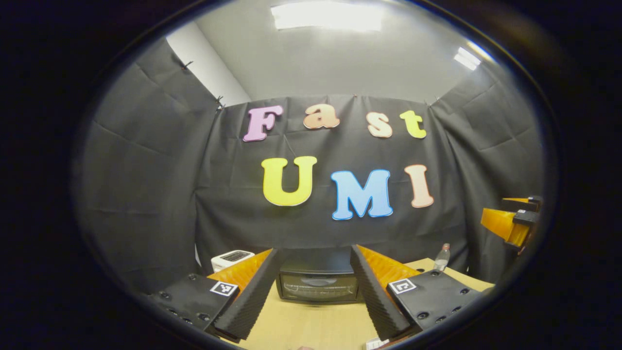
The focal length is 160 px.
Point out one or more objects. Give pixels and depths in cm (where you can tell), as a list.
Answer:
- white toaster [231,257]: 59.3 cm
- wooden table [311,323]
- electric oven [318,279]: 42.6 cm
- clear bottle [441,257]

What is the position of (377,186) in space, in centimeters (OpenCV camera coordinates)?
(41.3, 6.4, 90.7)

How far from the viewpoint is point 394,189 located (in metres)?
0.886

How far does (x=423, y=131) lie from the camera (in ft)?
3.353

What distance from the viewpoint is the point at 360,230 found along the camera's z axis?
2.723 feet

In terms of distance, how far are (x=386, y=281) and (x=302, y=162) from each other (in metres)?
0.969

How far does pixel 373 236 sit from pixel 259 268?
869mm

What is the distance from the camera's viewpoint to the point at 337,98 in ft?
4.042

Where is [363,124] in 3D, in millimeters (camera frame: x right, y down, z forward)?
(402, -465, 1089)

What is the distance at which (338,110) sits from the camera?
1.169 meters

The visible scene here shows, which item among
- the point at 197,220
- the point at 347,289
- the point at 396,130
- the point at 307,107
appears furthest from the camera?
the point at 307,107

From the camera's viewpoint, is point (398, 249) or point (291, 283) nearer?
point (291, 283)

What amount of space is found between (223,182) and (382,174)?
43.38 inches

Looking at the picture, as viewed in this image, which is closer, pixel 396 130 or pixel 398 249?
pixel 398 249

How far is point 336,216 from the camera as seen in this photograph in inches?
34.78

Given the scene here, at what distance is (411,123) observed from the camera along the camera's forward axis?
1.063m

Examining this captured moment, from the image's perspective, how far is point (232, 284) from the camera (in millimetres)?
68

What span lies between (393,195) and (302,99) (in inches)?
46.93
